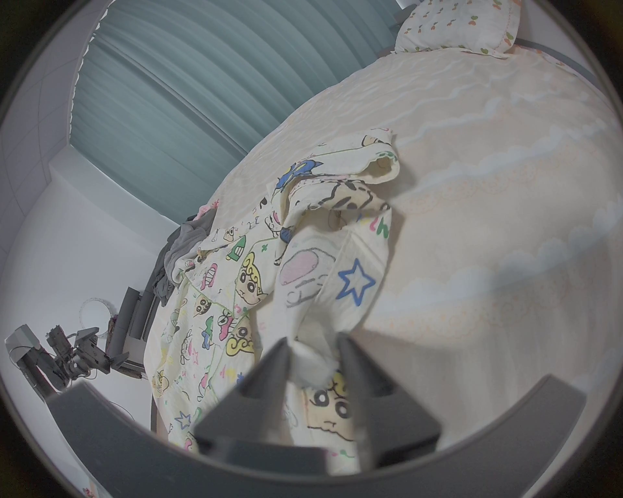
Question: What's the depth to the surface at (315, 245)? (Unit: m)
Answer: 0.095

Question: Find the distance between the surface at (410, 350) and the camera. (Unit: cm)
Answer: 6.4

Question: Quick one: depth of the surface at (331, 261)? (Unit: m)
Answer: 0.085

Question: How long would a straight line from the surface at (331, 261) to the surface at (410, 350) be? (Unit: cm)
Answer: 5.8

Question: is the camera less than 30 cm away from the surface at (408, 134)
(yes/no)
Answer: Yes

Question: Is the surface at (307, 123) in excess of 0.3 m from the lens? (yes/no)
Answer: Yes

